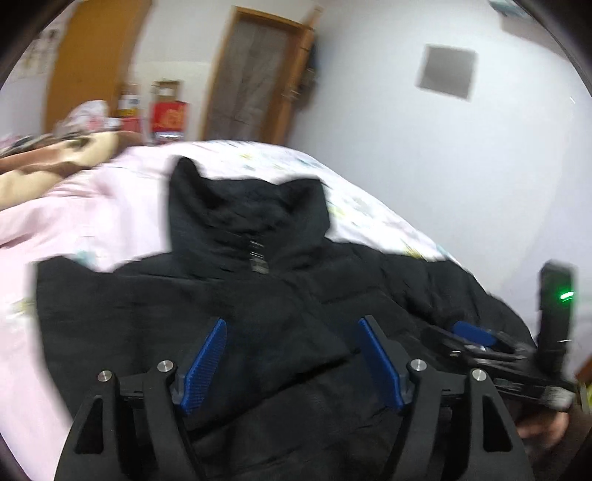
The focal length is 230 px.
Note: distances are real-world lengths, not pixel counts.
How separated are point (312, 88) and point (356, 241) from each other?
7.324ft

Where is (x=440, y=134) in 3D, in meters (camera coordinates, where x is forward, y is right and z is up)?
(0.952, 0.835, 0.709)

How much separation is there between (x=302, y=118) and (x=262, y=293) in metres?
2.414

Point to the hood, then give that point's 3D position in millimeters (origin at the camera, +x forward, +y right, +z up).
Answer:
[244,207], at (382, -84, 88)

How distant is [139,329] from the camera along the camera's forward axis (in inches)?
6.71

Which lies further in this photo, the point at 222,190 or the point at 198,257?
the point at 222,190

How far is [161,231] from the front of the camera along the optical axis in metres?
0.345

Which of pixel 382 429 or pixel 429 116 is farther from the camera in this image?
pixel 429 116

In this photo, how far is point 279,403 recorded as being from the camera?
0.179 meters

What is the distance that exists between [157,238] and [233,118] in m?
2.752

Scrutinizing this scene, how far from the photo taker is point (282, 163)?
84.4 cm

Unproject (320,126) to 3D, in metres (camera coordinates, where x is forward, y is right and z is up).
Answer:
(1.877, 0.255, 1.241)

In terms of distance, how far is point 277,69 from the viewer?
7.024 feet

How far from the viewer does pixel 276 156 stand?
92.0cm

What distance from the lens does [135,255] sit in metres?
0.294

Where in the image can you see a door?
[255,74]

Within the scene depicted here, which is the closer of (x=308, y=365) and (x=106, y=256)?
(x=308, y=365)

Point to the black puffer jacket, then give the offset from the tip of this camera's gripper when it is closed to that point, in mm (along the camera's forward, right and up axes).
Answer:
(281, 333), offset (85, -11, -39)

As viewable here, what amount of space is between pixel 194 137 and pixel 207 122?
24.5 cm

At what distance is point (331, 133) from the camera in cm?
176.0
